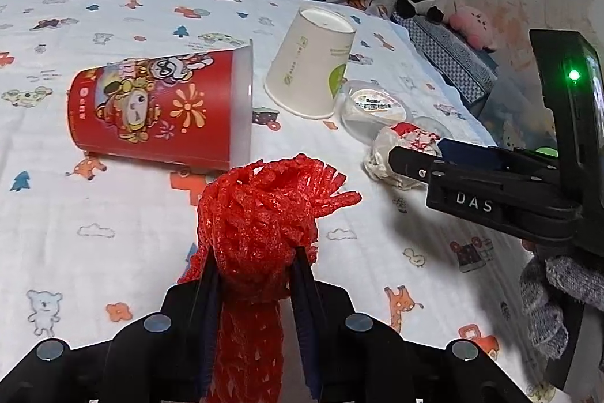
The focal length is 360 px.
Operator: Starting at the camera, which would the arm touch after the longer straight move, the white cup located at (304, 78) or the red cup located at (182, 110)?
Robot: the white cup
Operator: If the red cup located at (182, 110) should be pushed away from the white cup located at (304, 78), do the fingers go on its left or right side in the camera image?
Robot: right
Operator: If this were one lens of a stereo pair, which would show the larger disparity between left and right images: the red cup located at (182, 110) or the white cup located at (304, 78)?
Robot: the red cup
Operator: To slide the red cup located at (182, 110) toward the centre of the photo, which side of it should you push on, right or left?
Robot: left
